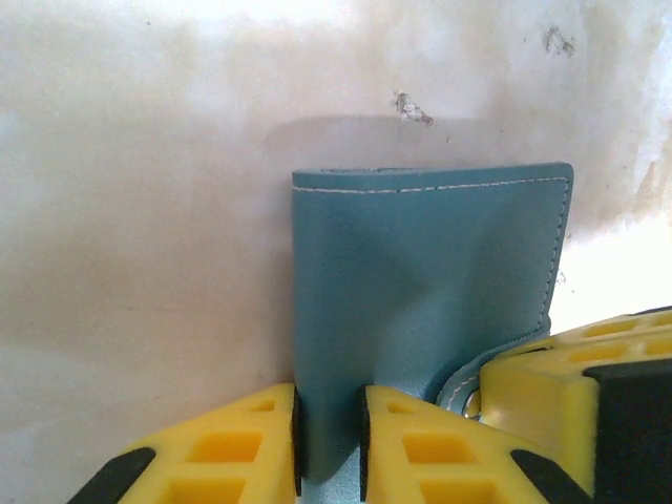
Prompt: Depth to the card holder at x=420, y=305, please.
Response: It's 8.7 centimeters away.

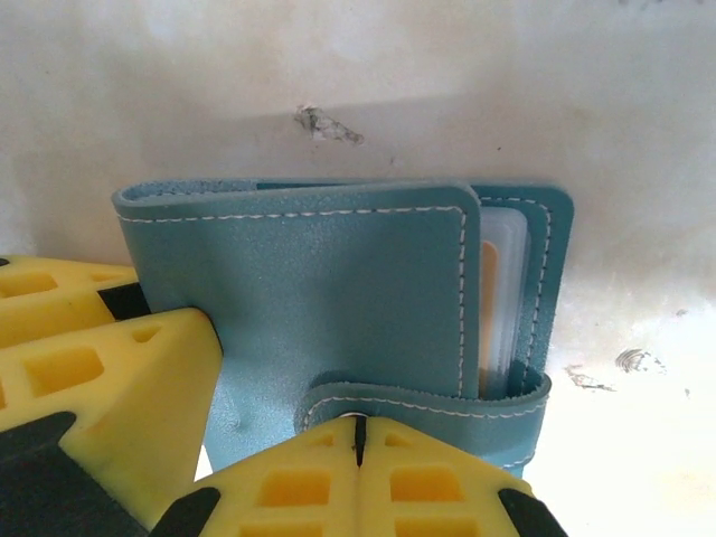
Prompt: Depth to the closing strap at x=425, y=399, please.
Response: It's 8.5 centimeters away.

